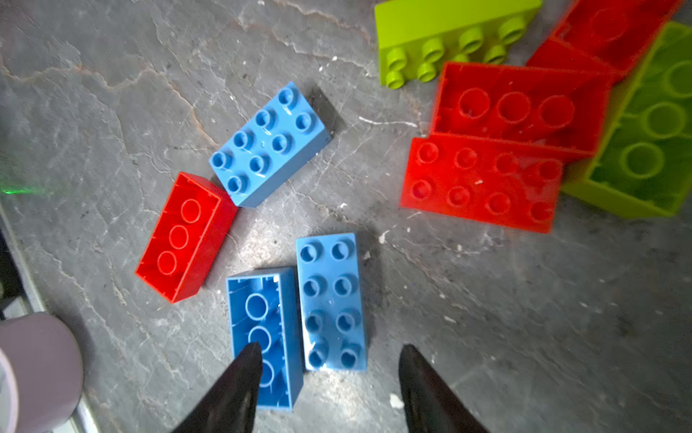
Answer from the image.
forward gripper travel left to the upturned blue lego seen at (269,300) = 3.6 centimeters
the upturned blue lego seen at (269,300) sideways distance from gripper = 3.2 centimeters left
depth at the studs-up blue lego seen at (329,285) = 12.2 centimeters
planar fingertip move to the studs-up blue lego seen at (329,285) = 0.0 centimeters left, then 0.3 centimeters up
